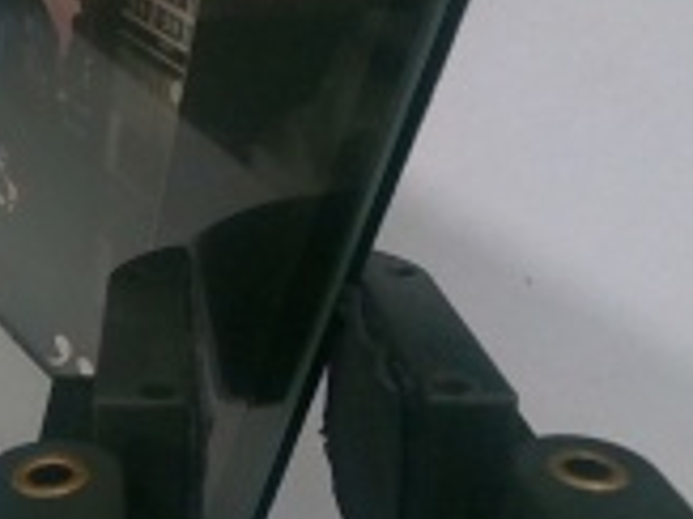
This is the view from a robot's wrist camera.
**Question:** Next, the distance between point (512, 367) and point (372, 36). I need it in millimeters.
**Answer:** Around 121 mm

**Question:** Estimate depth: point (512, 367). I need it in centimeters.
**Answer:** Around 18 cm

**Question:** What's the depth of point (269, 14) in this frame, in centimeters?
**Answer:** Around 8 cm

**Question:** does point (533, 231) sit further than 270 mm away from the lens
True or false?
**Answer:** False

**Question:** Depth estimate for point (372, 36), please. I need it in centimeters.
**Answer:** Around 7 cm

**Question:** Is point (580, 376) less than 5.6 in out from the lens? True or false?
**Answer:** False

